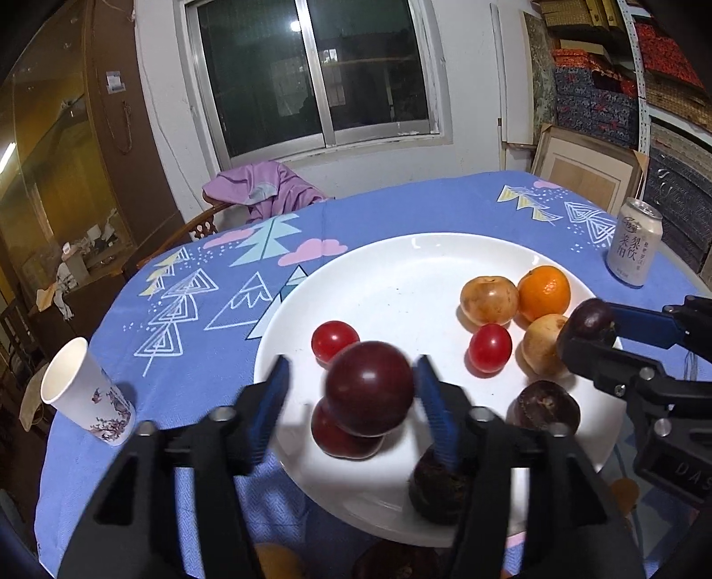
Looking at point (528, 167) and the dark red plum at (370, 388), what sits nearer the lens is the dark red plum at (370, 388).
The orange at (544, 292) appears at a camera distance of sixteen centimetres.
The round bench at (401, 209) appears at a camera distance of thirty-nine centimetres.
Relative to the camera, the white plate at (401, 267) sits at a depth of twenty-five centimetres.
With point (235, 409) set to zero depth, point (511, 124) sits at ninety-four centimetres.
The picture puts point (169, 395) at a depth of nineteen centimetres.
